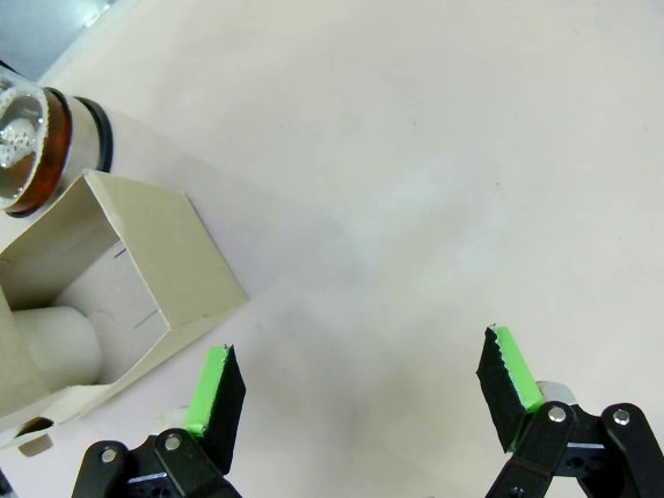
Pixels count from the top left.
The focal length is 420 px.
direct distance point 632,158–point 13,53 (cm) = 212.6
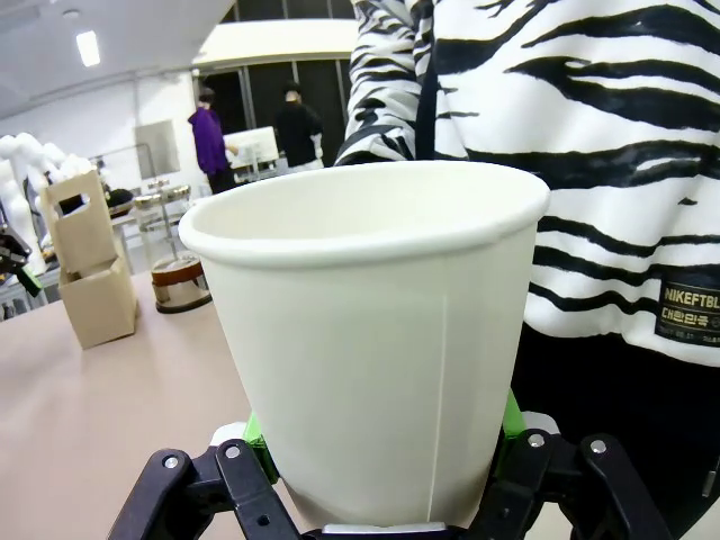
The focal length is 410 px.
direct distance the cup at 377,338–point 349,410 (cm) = 1.8
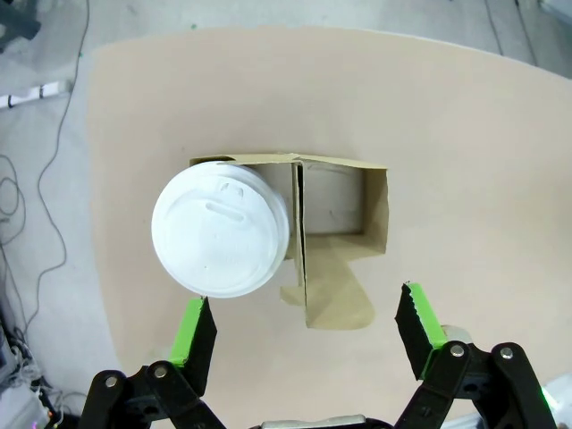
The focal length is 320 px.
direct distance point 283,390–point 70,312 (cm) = 133.9
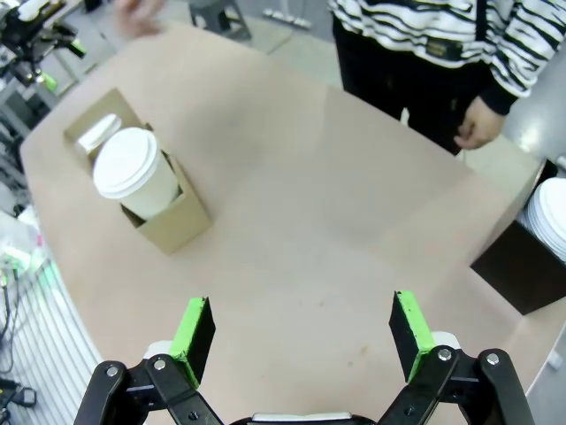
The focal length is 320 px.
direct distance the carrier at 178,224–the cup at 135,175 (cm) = 11.8
